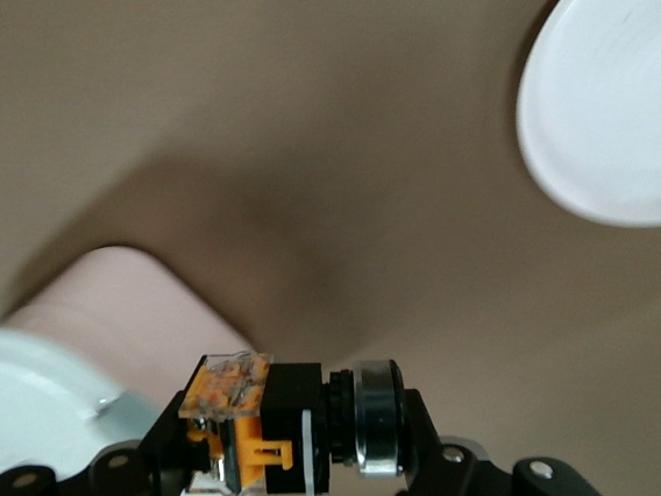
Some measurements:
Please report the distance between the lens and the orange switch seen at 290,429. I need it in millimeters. 135 millimeters
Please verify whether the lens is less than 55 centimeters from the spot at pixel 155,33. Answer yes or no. yes
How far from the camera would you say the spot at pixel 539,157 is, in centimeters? 29.4 centimeters
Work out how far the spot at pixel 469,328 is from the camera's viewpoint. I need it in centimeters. 40.0 centimeters
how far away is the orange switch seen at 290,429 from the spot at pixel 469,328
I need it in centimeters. 29.8 centimeters
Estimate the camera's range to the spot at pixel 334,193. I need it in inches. 13.4 inches
